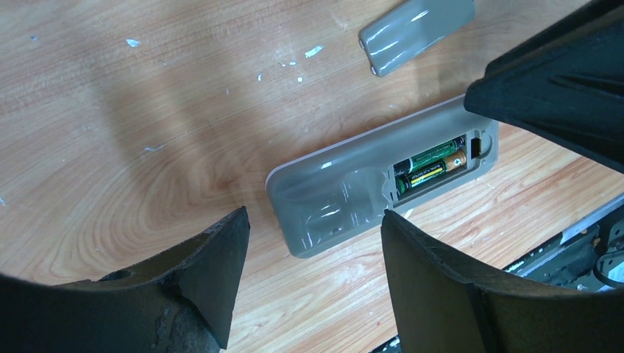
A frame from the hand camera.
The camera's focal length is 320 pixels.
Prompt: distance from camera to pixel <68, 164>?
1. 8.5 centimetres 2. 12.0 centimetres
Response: 2.

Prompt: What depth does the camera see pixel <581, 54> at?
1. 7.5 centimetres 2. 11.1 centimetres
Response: 2.

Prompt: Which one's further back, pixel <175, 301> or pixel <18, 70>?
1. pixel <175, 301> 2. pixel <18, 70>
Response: 2.

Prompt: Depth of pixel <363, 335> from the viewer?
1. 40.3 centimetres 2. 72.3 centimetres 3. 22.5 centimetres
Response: 3.

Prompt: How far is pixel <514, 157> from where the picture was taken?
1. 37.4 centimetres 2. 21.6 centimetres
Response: 2.

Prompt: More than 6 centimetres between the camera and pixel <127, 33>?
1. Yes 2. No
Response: 1.

